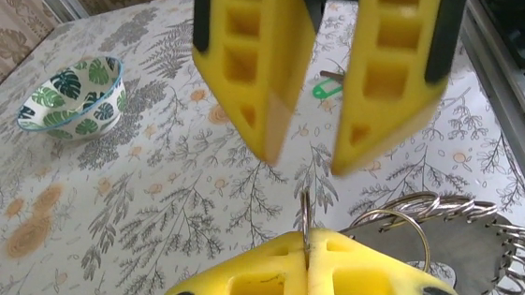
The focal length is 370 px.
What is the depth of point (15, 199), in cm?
38.6
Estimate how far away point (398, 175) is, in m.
0.284
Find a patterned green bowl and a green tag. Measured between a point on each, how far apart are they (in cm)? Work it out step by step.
Patterned green bowl: at (85, 114), depth ~ 37.3 cm
Green tag: at (320, 92), depth ~ 37.7 cm
Difference across the image ~ 24.3 cm
Depth difference = 37.7 - 37.3 = 0.4 cm
Straight-line distance = sqrt(difference across the image**2 + depth difference**2) = sqrt(24.3**2 + 0.4**2) = 24.3 cm
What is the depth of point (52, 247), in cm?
32.4
